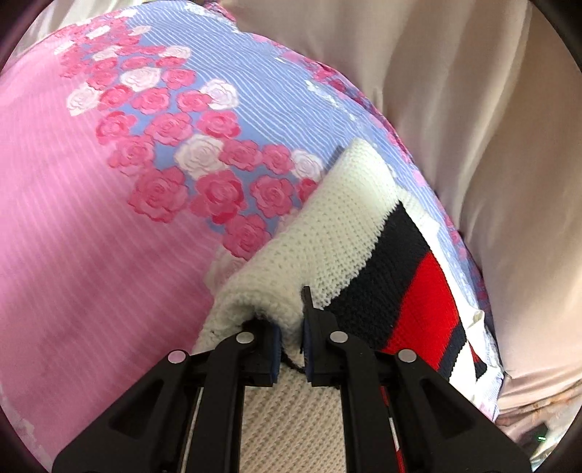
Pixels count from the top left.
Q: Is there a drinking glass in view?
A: No, there's no drinking glass in view.
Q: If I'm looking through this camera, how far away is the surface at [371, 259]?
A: 13.9 cm
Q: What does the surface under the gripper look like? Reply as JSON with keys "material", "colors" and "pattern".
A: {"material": "fabric", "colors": ["pink", "blue"], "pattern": "floral"}
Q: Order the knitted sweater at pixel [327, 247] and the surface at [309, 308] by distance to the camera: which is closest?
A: the surface at [309, 308]
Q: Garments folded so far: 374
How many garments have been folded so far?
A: 374 garments
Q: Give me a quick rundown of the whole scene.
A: Black gripper fingers at the bottom are at a bunched-up knit item, off-white with black and red bands. It's on a pink and blue cloth printed with flowers, and there's draped-looking beige material at the upper right.
